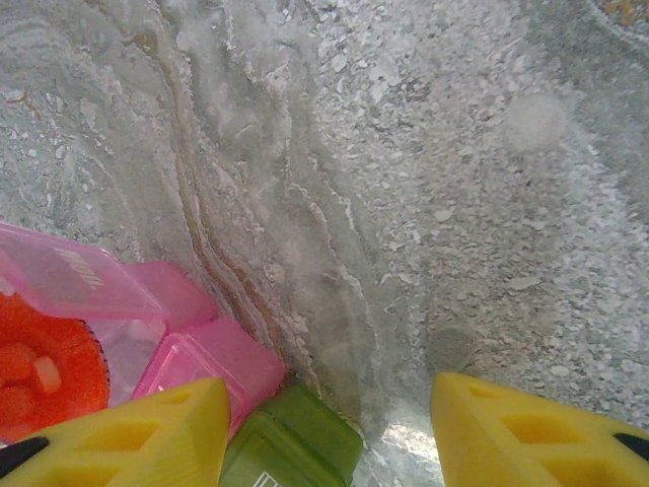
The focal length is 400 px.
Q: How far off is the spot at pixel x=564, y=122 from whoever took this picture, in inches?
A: 3.2
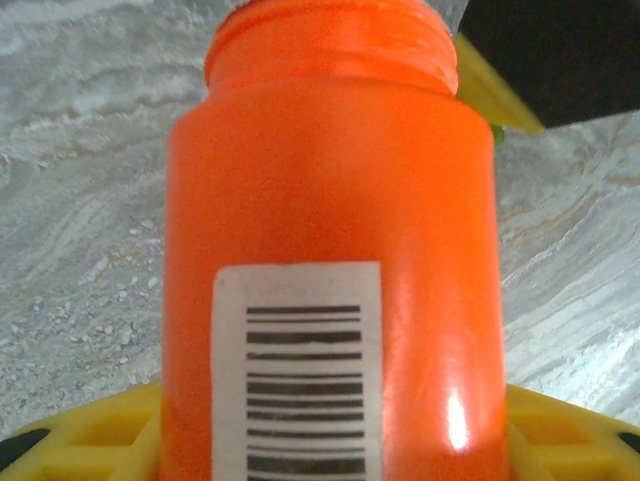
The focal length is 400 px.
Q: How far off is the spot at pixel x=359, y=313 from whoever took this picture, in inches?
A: 2.0
